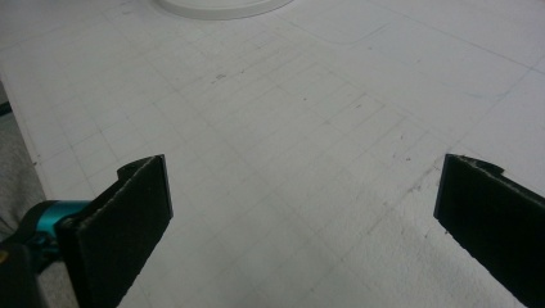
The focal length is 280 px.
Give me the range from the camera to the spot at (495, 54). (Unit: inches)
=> 10.1 inches
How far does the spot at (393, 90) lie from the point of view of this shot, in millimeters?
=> 236 millimeters
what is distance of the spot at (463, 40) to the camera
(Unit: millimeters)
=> 272 millimeters
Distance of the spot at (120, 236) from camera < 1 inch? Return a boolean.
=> false
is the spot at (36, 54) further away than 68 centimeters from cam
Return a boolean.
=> false
